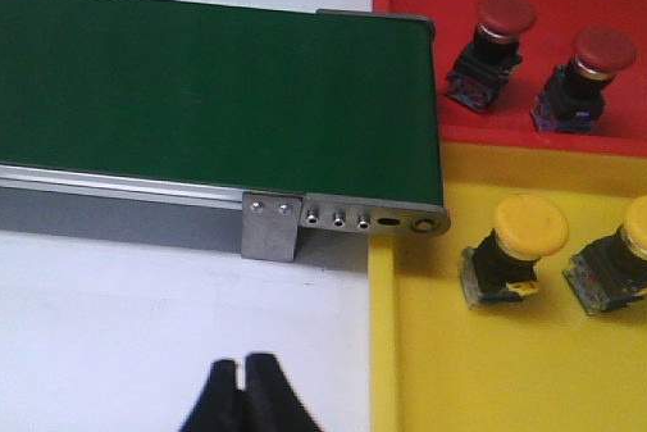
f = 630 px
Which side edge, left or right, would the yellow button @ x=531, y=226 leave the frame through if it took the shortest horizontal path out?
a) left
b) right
b
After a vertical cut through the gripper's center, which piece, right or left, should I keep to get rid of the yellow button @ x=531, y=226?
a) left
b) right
a
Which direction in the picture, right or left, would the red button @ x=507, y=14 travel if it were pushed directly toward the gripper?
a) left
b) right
a
